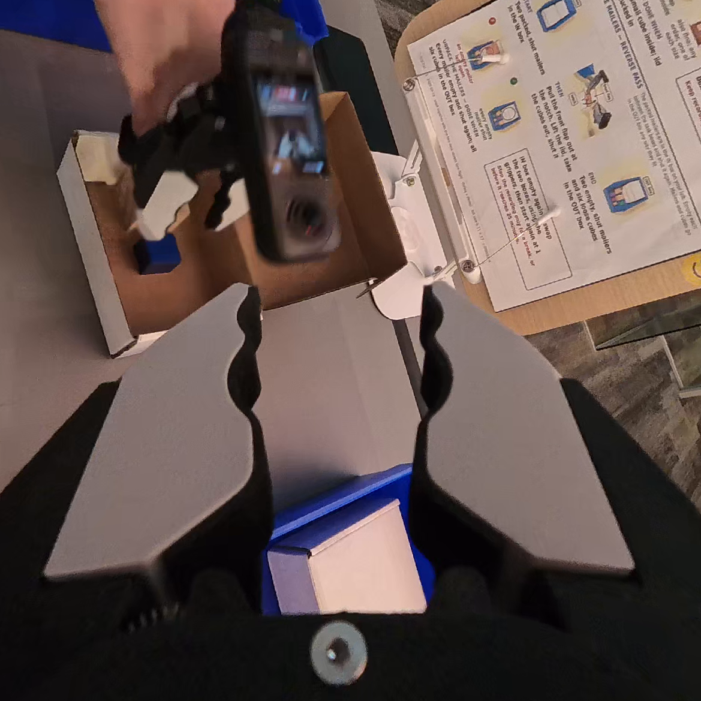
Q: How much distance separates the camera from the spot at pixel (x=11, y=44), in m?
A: 0.356 metres
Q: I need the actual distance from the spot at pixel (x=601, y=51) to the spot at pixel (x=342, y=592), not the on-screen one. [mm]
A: 493 millimetres
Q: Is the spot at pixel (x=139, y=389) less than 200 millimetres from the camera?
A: yes
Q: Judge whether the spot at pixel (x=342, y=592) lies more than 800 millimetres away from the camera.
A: no
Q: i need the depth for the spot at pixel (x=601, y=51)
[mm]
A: 399 millimetres
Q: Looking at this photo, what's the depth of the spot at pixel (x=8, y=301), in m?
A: 0.322 metres
